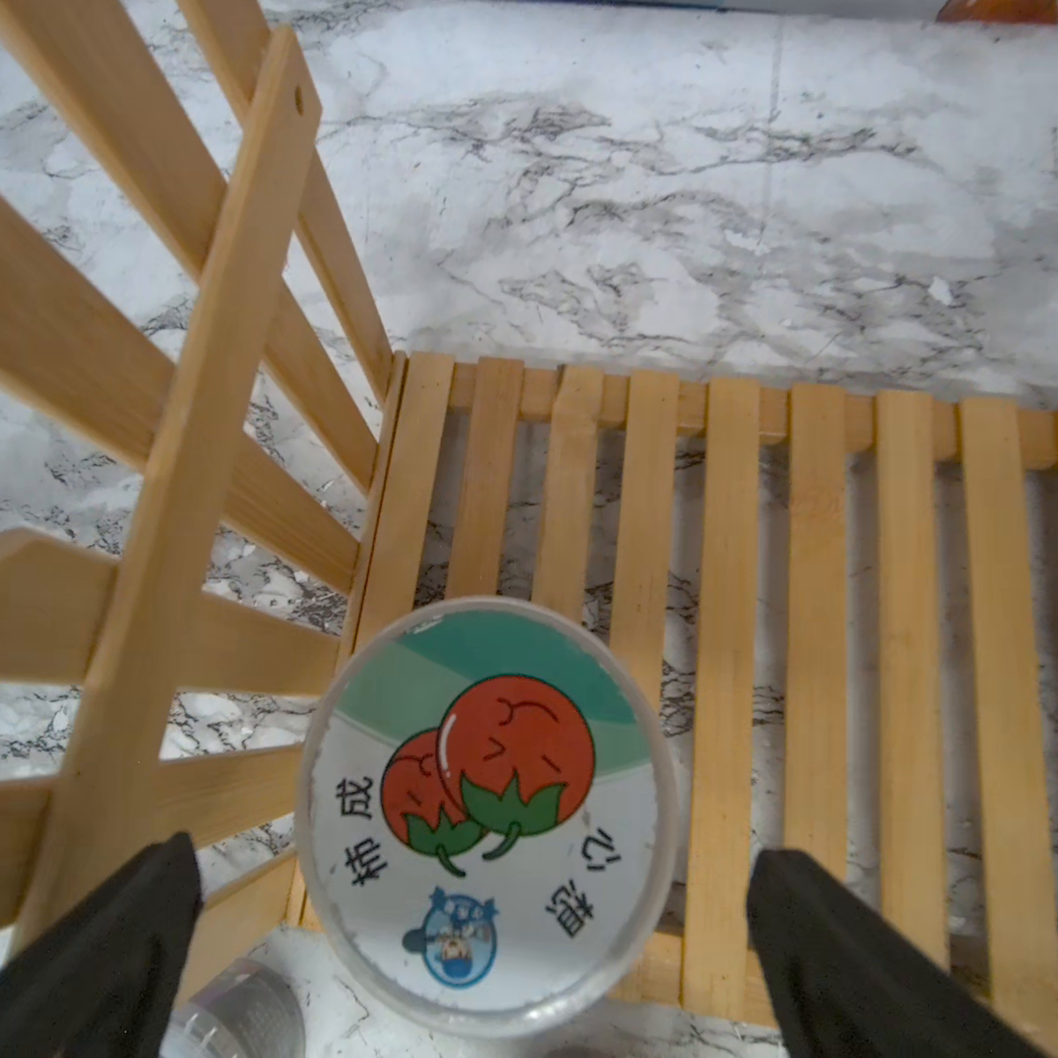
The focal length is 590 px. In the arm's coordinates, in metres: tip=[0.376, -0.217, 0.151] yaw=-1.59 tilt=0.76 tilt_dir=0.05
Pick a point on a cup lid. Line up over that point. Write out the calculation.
Cup lid: pixel (488, 795)
Going straight down, the gripper lands at: (479, 836)
Gap right in the image ~ 0.002 m
Gap up in the image ~ 0.008 m
Image right, in the arm's axes = (cos(yaw), sin(yaw)) = (cos(-1.59), sin(-1.59)) = (-0.019, -1.000)
Image up, in the arm's axes = (-sin(yaw), cos(yaw)) = (1.000, -0.019)
Move = gap right * image right + gap up * image up = 0.002 * (-0.019, -1.000) + 0.008 * (1.000, -0.019) = (0.008, -0.002) m
New position = tip + move = (0.376, -0.217) + (0.008, -0.002) = (0.384, -0.219) m
Length of the move = sqrt(0.008**2 + (-0.002)**2) = 0.008 m
Lined up before the move (within 0.02 m)? 0.008 < 0.02, so yes
